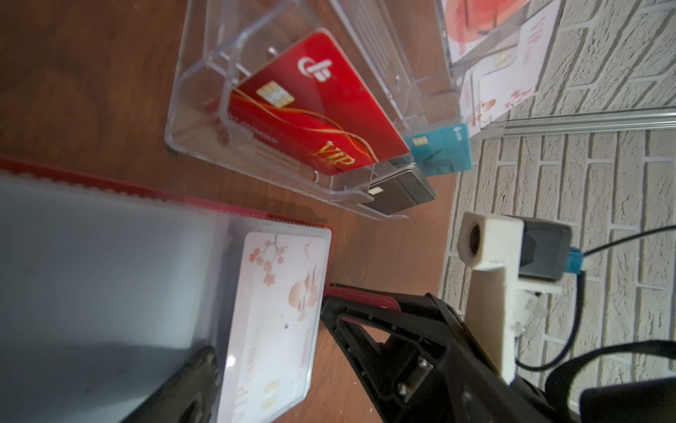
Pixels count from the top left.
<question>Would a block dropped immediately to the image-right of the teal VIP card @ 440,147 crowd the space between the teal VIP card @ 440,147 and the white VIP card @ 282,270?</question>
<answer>no</answer>
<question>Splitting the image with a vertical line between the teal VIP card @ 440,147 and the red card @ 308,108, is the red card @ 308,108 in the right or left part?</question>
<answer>left</answer>
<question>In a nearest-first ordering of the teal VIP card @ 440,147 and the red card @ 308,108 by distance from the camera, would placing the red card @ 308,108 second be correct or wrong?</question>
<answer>wrong</answer>
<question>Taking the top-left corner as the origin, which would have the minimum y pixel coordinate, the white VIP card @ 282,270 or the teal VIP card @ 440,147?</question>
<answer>the teal VIP card</answer>
